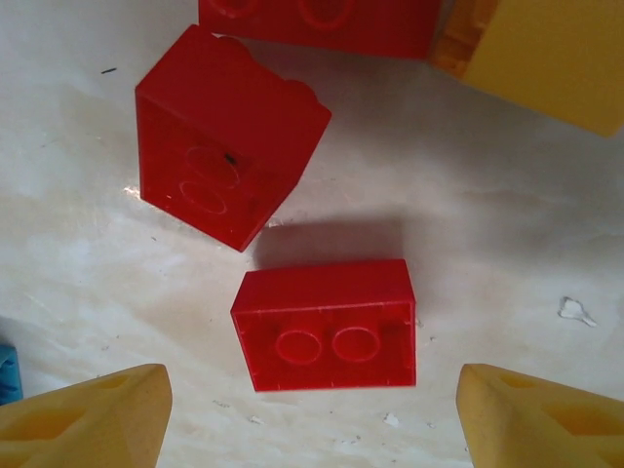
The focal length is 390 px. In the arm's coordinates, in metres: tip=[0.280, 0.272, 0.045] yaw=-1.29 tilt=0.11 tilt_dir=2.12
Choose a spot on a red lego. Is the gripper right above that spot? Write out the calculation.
Red lego: pixel (327, 327)
Spot straight below the gripper: (319, 342)
Offset right in the image ≈ 0.001 m
Offset up in the image ≈ 0.005 m
Image right, in the arm's axes = (cos(yaw), sin(yaw)) = (cos(-1.29), sin(-1.29)) = (0.277, -0.961)
Image up, in the arm's axes = (-sin(yaw), cos(yaw)) = (0.961, 0.277)
Move = offset right × image right + offset up × image up = 0.001 × (0.277, -0.961) + 0.005 × (0.961, 0.277) = (0.005, 0.000) m
Target = tip + move = (0.280, 0.272) + (0.005, 0.000) = (0.285, 0.272) m
Length of the move = √(0.005² + 0.000²) = 0.005 m
Lined up (within 0.02 m)? 0.005 < 0.02, so yes
